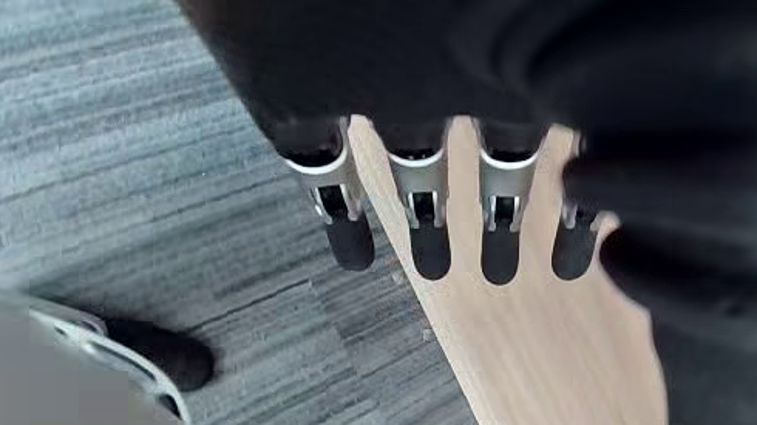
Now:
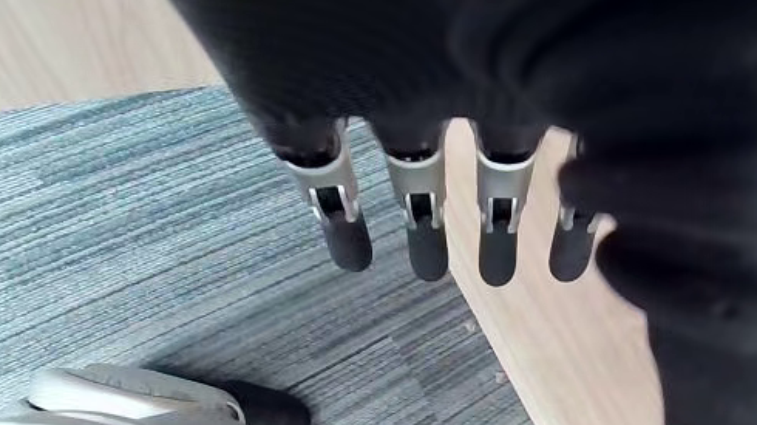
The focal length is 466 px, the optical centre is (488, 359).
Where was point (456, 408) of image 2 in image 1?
[378, 363]
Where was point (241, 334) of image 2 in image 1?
[135, 266]
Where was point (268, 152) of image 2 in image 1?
[173, 61]
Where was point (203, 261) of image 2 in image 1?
[91, 180]
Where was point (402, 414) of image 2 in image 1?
[319, 366]
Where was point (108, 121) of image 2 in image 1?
out of view
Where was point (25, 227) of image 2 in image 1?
out of view
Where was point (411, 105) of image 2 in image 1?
on the gripper
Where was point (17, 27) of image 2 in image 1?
out of view
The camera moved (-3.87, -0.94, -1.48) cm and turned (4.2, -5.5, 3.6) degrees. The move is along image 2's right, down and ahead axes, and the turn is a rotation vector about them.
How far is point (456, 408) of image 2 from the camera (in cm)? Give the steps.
Same point in image 1: (378, 363)
Lens distortion: small
Corrected for the turn = (378, 363) rotated by (-4.2, 5.5, -3.6) degrees = (426, 402)
Disparity in x = 426 - 456 = -30 px
Pixels from centre = 426 - 488 = -62 px
Depth = (focal length × move right - pixels from centre × move ahead) / disparity = (466 × (-3.87) - (-62) × (-1.48)) / (-30) = (-1803.42 - 91.76) / (-30) = -1895.18 / (-30) = 63.2 cm
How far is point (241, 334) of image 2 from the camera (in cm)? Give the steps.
Same point in image 1: (135, 266)
Lens distortion: small
Corrected for the turn = (135, 266) rotated by (-4.2, 5.5, -3.6) degrees = (200, 325)
Disparity in x = 200 - 241 = -41 px
Pixels from centre = 200 - 488 = -288 px
Depth = (focal length × move right - pixels from centre × move ahead) / disparity = (466 × (-3.87) - (-288) × (-1.48)) / (-41) = (-1803.42 - 426.24) / (-41) = -2229.66 / (-41) = 54.4 cm
